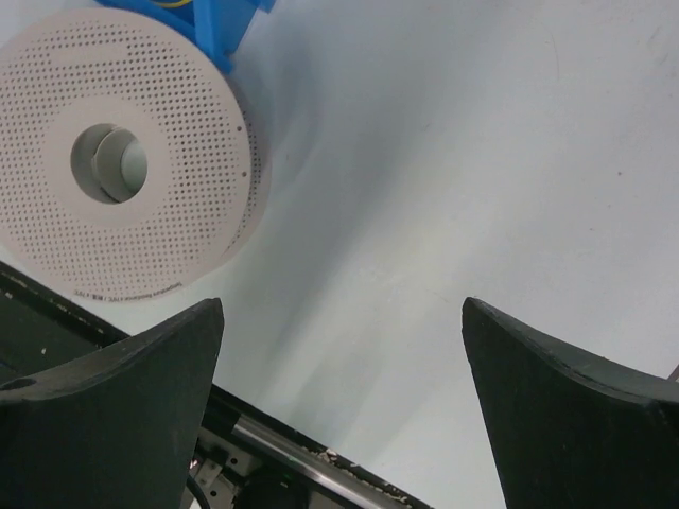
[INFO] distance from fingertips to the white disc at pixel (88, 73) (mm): 248
